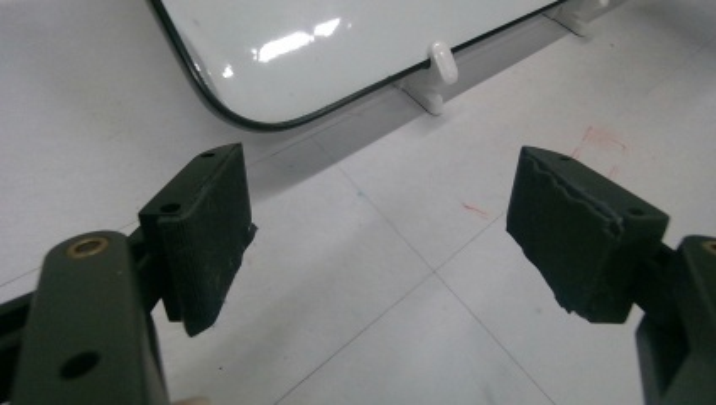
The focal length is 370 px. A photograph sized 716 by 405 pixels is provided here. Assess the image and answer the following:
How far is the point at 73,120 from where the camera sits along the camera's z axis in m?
0.175

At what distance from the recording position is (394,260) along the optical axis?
0.161 meters

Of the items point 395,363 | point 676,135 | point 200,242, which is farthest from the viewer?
point 676,135

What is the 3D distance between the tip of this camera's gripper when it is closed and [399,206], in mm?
71

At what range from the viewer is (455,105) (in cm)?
22.4

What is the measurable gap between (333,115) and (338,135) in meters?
0.015

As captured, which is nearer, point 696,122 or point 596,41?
point 696,122

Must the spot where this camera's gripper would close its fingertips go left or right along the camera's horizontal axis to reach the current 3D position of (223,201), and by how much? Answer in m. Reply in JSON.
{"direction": "left", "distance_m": 0.037}

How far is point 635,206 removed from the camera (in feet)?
0.249

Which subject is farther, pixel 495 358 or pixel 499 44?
pixel 499 44

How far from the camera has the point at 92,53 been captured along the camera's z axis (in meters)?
0.201

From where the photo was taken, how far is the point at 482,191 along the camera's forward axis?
0.190 meters

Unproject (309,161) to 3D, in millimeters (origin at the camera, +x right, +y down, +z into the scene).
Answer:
(-24, -21, 184)

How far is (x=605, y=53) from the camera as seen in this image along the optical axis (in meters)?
0.283

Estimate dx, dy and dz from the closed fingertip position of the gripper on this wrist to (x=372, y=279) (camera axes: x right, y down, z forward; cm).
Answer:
(0.1, 3.7, 4.7)

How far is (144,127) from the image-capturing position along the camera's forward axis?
180 mm

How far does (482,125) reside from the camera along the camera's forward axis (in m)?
0.218

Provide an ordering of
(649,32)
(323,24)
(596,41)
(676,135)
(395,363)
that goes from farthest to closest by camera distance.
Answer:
(649,32) > (596,41) > (676,135) > (323,24) > (395,363)

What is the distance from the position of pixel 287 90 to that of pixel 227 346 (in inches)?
4.04

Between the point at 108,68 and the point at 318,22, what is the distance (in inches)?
4.90

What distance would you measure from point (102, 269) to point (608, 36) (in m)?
0.374

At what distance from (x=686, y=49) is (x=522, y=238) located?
1.113ft

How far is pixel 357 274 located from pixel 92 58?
0.615 ft

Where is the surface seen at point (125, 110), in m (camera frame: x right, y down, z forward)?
(-0.117, -0.047, 0.183)

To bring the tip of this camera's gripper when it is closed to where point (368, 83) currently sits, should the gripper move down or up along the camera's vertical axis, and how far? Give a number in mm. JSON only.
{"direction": "up", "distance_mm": 52}

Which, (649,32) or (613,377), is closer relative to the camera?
(613,377)

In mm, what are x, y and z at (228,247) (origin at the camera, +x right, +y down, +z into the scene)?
(-32, 11, 90)
